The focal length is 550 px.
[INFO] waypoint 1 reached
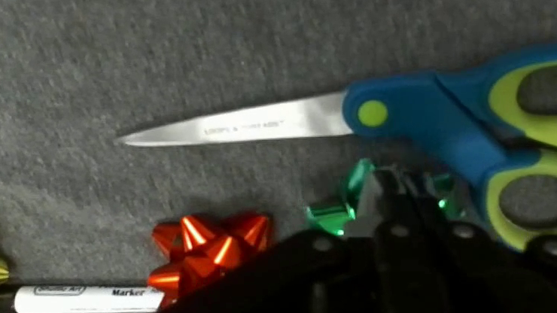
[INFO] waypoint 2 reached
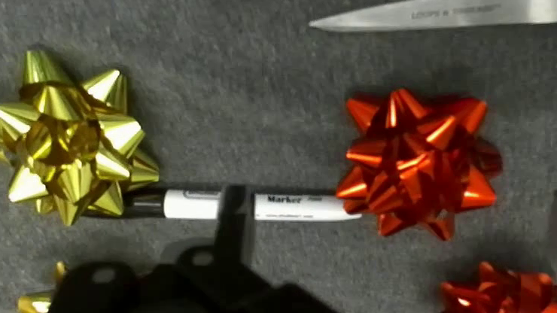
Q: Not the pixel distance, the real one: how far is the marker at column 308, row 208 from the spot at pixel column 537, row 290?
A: About 105 mm.
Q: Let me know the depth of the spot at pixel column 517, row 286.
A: About 239 mm.
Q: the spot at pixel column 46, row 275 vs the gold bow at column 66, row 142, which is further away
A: The spot at pixel column 46, row 275.
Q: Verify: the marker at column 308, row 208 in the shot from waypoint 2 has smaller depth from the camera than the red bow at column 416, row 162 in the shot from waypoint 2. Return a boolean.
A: False
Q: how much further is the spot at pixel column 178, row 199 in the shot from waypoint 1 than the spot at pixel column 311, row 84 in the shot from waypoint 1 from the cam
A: About 34 mm.
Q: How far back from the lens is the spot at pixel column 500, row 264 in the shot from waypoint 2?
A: About 255 mm.
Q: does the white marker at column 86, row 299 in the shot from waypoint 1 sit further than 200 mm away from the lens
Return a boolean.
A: True
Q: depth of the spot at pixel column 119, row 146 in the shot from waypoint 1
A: About 216 mm.
